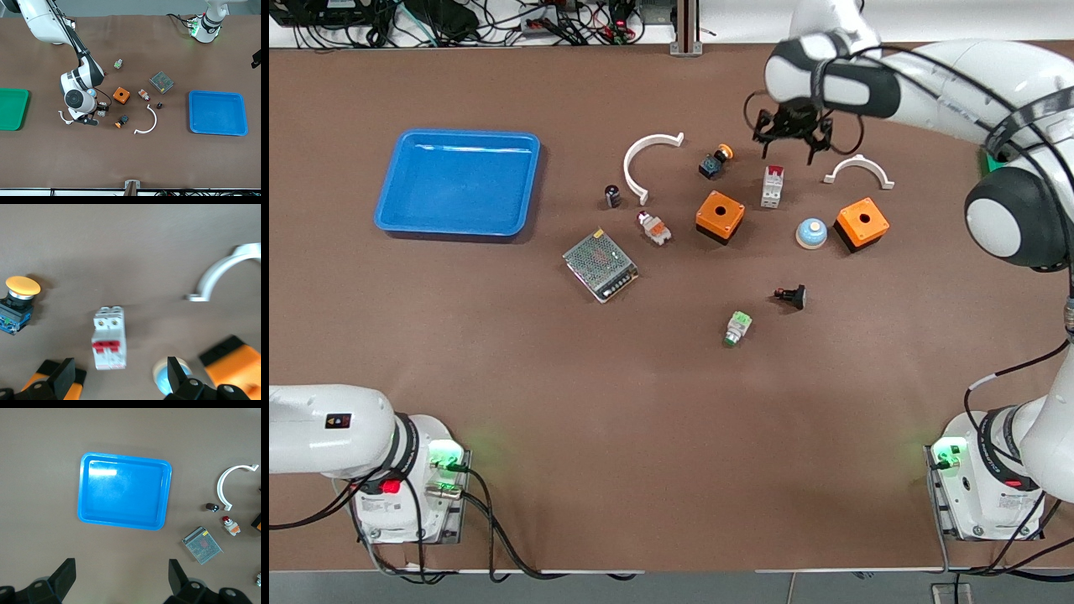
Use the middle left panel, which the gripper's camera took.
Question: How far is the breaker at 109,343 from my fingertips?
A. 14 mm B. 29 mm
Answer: B

